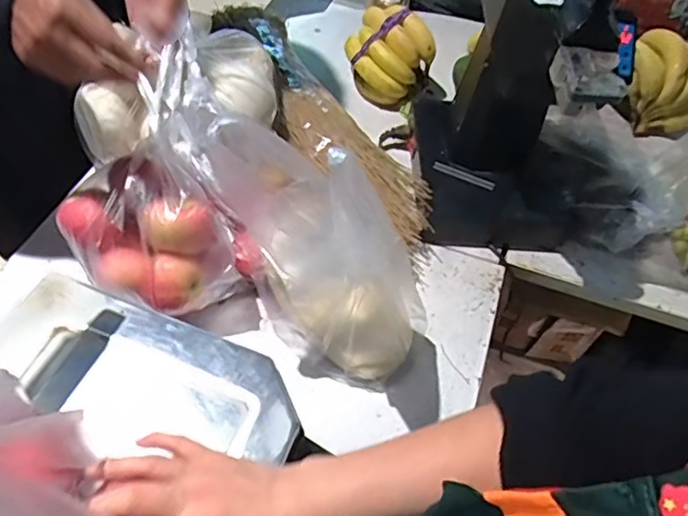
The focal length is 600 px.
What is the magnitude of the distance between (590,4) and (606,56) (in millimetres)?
50

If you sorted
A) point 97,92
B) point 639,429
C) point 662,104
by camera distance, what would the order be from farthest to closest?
1. point 662,104
2. point 97,92
3. point 639,429

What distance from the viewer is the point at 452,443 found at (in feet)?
1.377

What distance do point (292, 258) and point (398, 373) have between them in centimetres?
20.1

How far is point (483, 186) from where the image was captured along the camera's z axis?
863 millimetres

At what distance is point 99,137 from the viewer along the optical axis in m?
0.801

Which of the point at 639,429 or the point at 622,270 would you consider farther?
the point at 622,270

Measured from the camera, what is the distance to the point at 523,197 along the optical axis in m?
0.853

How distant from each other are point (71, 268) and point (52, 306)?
8.26 inches

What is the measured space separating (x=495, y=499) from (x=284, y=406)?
266 millimetres

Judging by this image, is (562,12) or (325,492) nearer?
(325,492)

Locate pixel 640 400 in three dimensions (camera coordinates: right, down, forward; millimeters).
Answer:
(200, 95, 416)

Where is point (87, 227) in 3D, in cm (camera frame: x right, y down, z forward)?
(-29.1, -3.5, 67.9)

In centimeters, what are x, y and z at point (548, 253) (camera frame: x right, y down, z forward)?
(28.9, -0.7, 86.1)

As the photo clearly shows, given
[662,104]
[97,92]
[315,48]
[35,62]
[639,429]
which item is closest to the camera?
[639,429]

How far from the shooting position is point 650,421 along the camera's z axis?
1.357 feet

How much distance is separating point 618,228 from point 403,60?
1.405 feet

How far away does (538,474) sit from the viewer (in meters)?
0.450

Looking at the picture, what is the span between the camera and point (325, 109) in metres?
0.884

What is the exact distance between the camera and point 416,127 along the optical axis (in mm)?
933

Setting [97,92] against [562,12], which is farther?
[97,92]

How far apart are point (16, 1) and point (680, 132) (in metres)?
0.999

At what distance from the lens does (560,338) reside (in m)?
1.101
